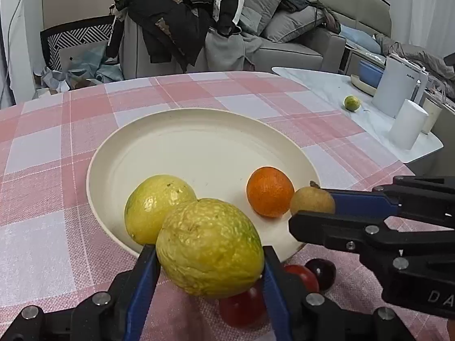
Would the smoother yellow round fruit @ x=148, y=205 have to shift left in the image to move horizontally toward the dark purple small fruit @ x=324, y=269?

no

To protect a centred gripper from the dark purple small fruit @ x=324, y=269, on which side should a bumper pad go, right or left?

right

If I want a cropped picture showing the red round fruit @ x=245, y=309 without the smoother yellow round fruit @ x=148, y=205, should I cut from the left or right side?

left

